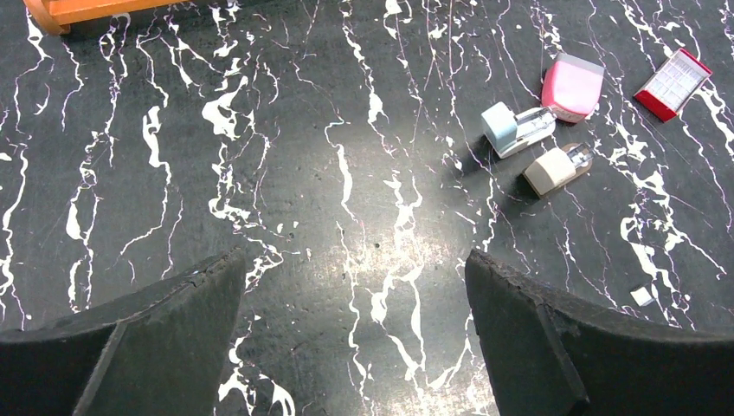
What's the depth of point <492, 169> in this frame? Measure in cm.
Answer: 30.8
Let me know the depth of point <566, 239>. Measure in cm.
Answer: 29.6
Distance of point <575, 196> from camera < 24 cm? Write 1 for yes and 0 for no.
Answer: 0
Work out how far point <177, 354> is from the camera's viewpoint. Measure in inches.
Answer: 3.7
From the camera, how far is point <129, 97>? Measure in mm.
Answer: 296
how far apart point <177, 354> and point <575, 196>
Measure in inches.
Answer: 12.3
